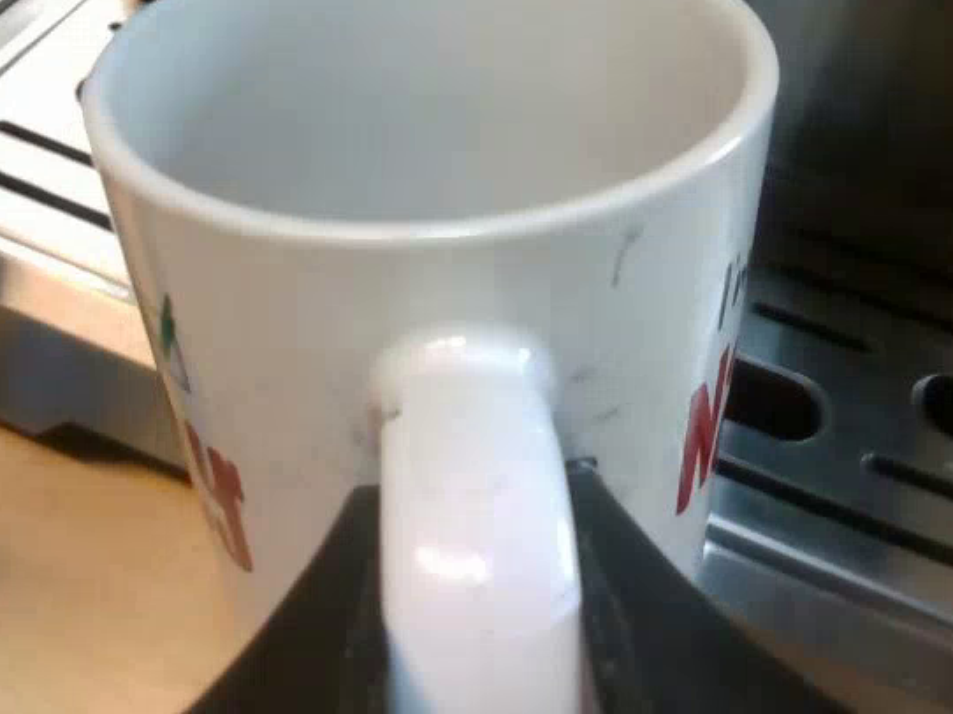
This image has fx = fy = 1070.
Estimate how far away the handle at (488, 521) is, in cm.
8.8
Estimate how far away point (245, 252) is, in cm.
10.6
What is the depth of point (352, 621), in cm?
7.8
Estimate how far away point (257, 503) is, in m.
0.132
